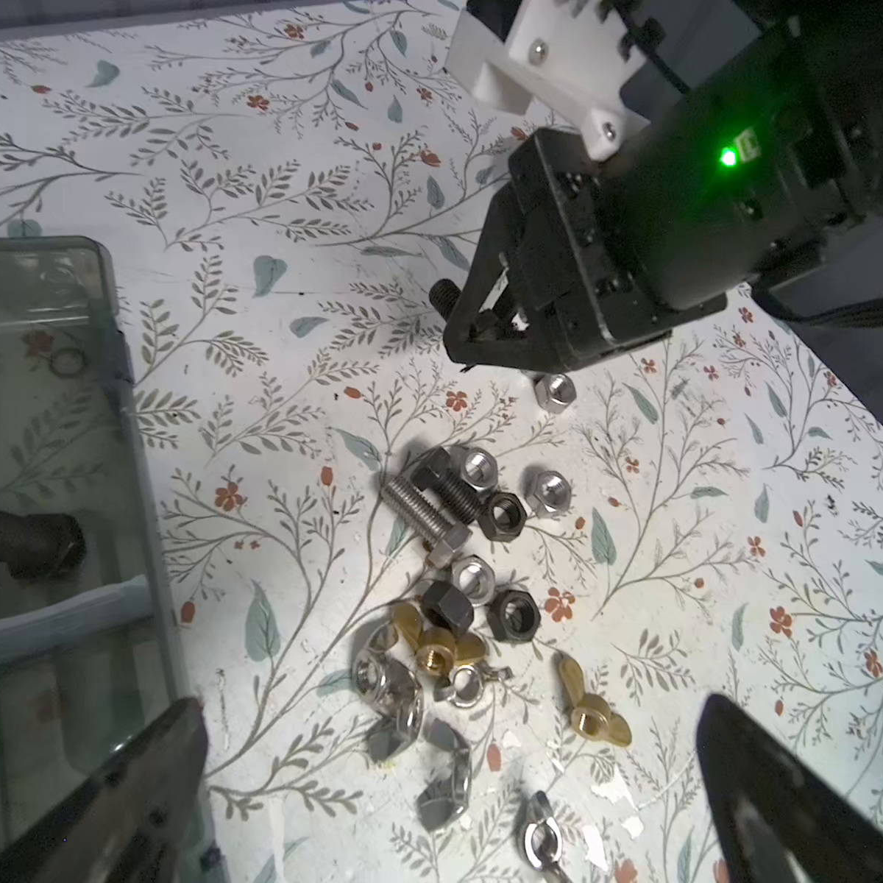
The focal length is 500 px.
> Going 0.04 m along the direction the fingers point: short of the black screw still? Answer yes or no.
yes
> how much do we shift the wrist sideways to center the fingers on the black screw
left 0.152 m
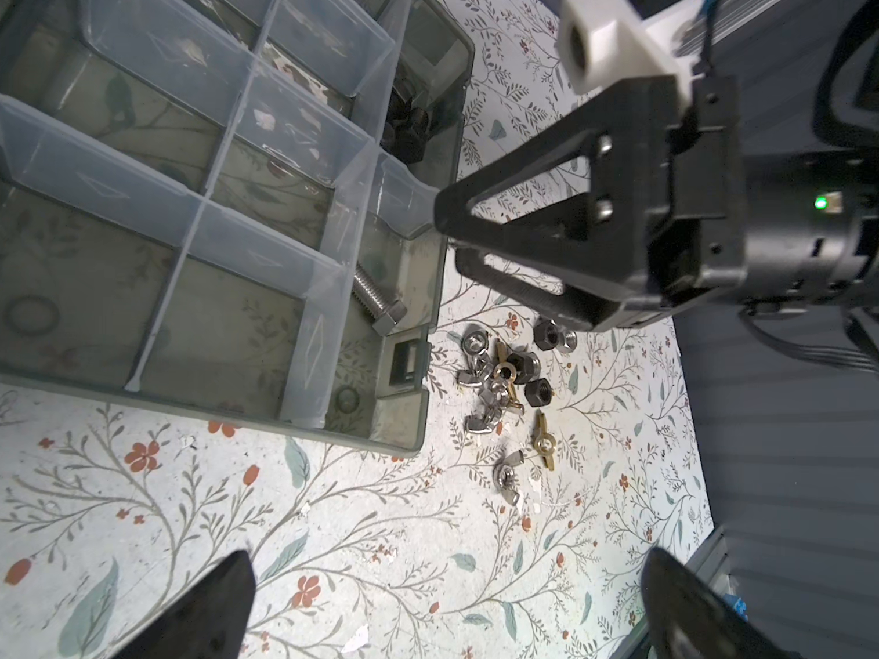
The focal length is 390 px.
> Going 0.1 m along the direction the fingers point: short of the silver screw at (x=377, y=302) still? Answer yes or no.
yes
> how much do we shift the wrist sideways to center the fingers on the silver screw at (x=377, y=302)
left 0.041 m
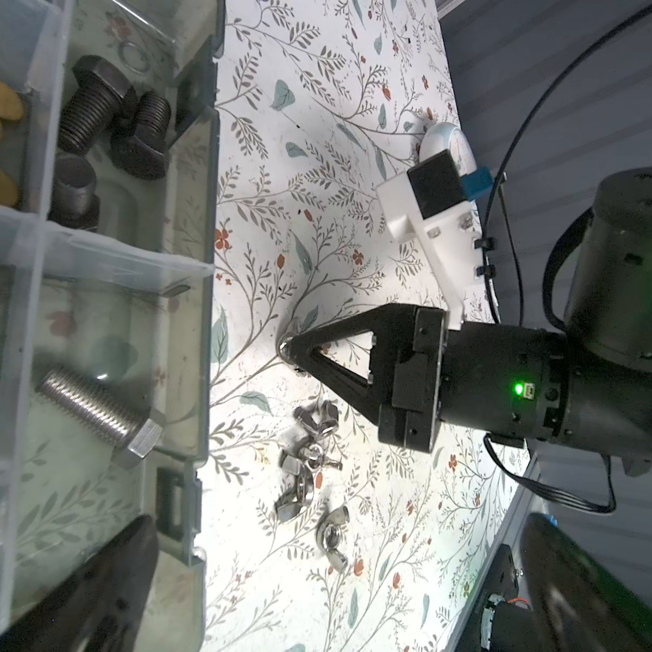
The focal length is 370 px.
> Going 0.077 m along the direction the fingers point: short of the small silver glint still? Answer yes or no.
yes
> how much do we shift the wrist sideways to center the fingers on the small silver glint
left 0.033 m
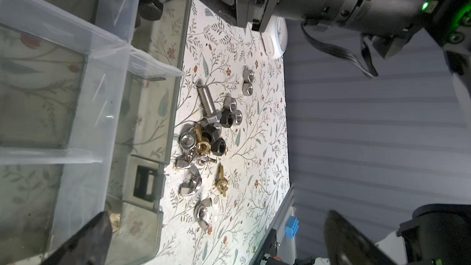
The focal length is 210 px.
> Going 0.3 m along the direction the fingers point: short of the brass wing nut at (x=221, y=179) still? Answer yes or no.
no
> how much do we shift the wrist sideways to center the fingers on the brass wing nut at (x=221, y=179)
right 0.010 m
